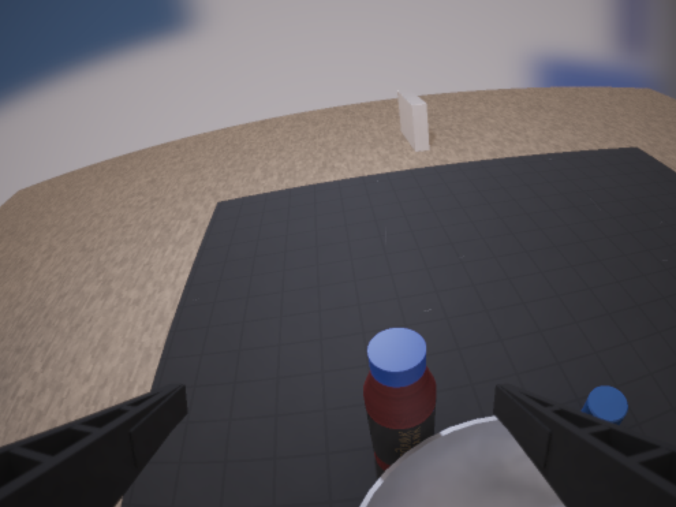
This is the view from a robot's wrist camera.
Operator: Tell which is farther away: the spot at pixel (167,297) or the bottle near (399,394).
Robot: spot at pixel (167,297)
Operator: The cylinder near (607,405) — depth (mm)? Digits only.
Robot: 227
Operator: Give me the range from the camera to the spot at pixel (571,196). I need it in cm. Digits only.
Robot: 51.5
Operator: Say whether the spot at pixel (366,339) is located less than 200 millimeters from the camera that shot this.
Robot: Nope.
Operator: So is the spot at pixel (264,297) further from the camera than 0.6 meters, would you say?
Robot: Nope.
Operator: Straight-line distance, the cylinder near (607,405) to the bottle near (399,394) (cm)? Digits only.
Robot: 16.1
